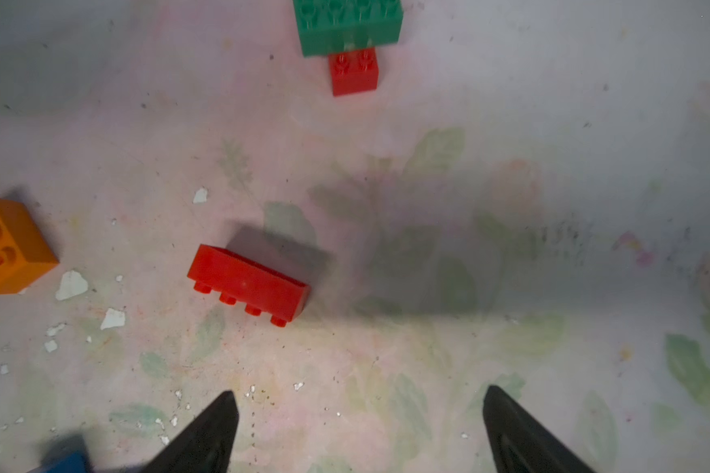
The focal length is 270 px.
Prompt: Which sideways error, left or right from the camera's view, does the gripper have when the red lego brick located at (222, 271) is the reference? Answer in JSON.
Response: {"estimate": "right"}

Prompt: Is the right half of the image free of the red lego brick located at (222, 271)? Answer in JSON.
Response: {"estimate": "yes"}

